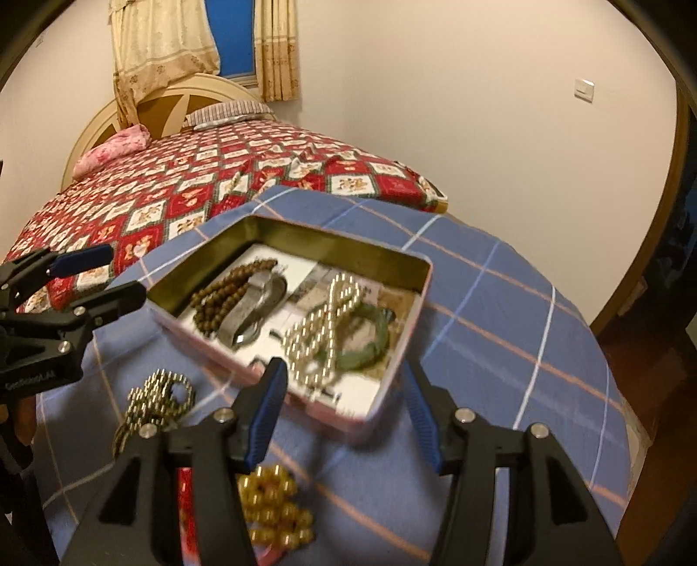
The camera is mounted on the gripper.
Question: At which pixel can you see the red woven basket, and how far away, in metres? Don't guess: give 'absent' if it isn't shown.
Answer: absent

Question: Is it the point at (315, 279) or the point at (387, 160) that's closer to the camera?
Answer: the point at (315, 279)

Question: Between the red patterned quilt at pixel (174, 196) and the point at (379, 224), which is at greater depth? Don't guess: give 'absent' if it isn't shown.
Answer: the red patterned quilt at pixel (174, 196)

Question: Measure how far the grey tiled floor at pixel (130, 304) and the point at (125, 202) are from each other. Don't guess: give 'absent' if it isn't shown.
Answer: absent

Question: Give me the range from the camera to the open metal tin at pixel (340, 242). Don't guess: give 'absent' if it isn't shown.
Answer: roughly 0.240 metres

